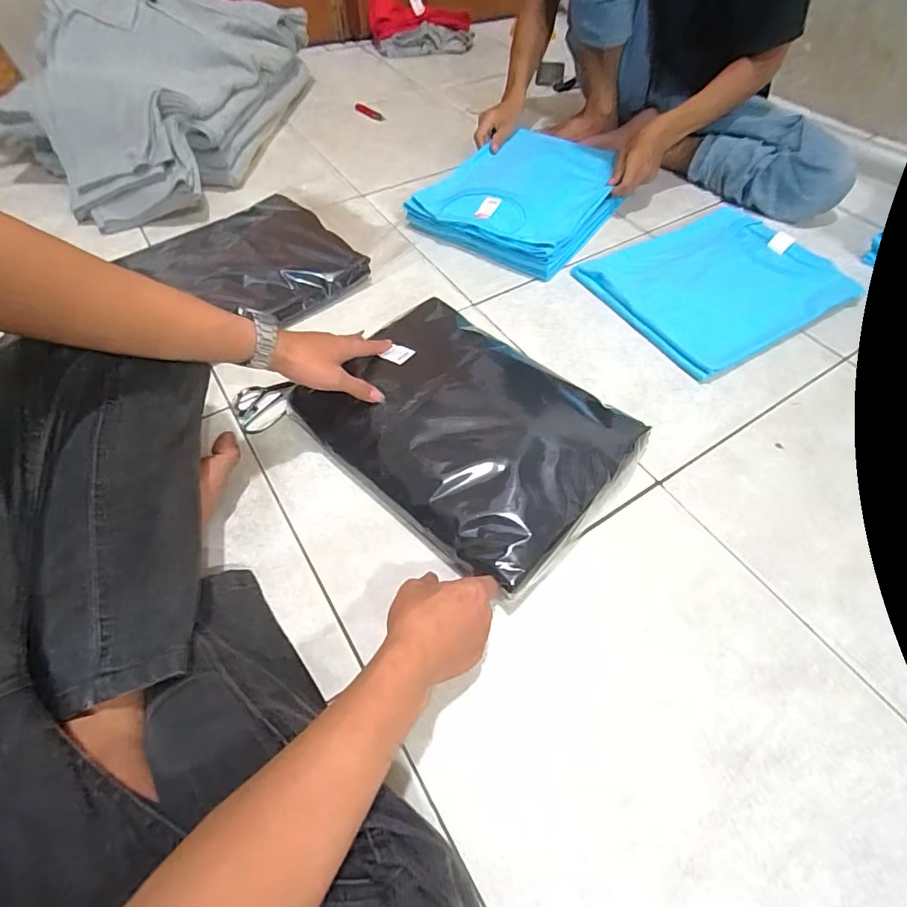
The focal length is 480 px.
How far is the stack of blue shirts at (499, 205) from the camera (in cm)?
89.4
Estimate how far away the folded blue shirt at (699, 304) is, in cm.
76.6
